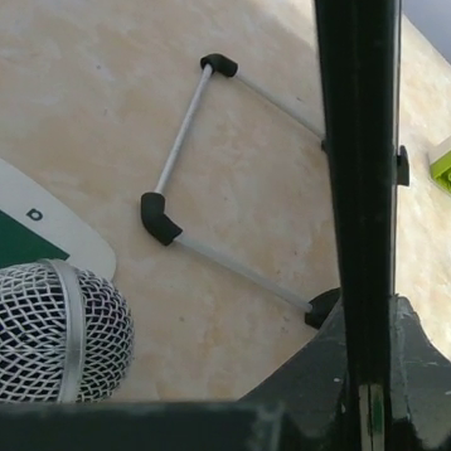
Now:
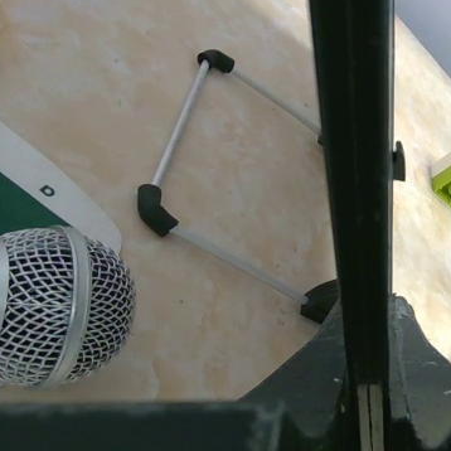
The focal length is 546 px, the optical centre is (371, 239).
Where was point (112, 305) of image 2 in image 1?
[109, 342]
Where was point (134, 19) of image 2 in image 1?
[114, 21]
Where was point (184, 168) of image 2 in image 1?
[178, 176]
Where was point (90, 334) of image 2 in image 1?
[87, 375]
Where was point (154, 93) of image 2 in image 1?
[140, 100]
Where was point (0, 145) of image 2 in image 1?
out of view
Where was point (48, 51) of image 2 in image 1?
[26, 63]
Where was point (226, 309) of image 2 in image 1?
[228, 322]
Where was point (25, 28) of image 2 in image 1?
[0, 40]
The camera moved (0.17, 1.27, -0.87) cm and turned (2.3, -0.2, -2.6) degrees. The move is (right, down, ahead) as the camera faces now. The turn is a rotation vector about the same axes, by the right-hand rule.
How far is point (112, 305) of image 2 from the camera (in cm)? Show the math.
In image 1: (109, 342)
Lens distortion: small
With the camera's turn undone = (109, 342) rotated by (-2.3, 0.2, 2.6) degrees = (104, 353)
Disparity in y = 353 - 305 = 48 px
Pixels from centre = 353 - 239 = 114 px
Depth = (focal length × move down - pixels from centre × move ahead) / disparity = (546 × 1.27 - 114 × (-0.87)) / 48 = (693.42 - (-99.18)) / 48 = 792.6 / 48 = 16.5 cm
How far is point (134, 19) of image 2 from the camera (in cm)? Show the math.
In image 1: (114, 21)
Lens distortion: small
With the camera's turn undone = (114, 21) rotated by (-2.3, 0.2, 2.6) degrees = (130, 35)
Disparity in y = 35 - 19 = 16 px
Pixels from centre = 35 - 239 = -204 px
Depth = (focal length × move down - pixels from centre × move ahead) / disparity = (546 × 1.27 - (-204) × (-0.87)) / 16 = (693.42 - 177.48) / 16 = 515.94 / 16 = 32.2 cm
